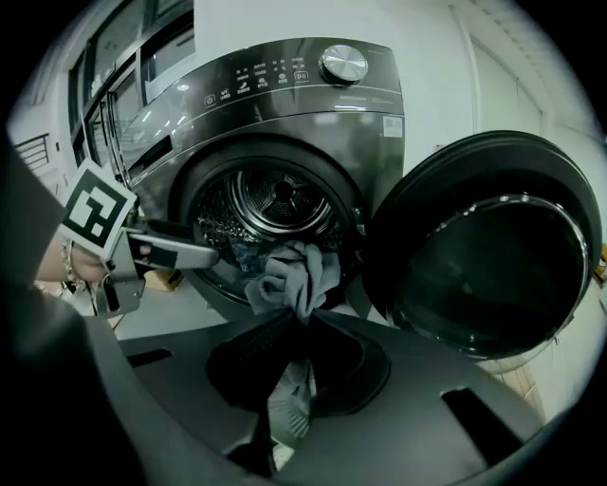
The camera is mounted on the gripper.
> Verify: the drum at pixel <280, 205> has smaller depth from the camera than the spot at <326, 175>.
No
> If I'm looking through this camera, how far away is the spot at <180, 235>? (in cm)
It's about 21.4 cm away.
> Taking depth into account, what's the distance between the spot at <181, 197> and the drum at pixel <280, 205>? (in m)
Straight line: 0.535 m.
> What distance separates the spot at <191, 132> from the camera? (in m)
Roughly 0.159 m.
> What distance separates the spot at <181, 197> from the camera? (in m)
Close to 0.234 m.
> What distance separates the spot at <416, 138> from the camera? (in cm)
The camera is 18.1 cm from the spot at <416, 138>.
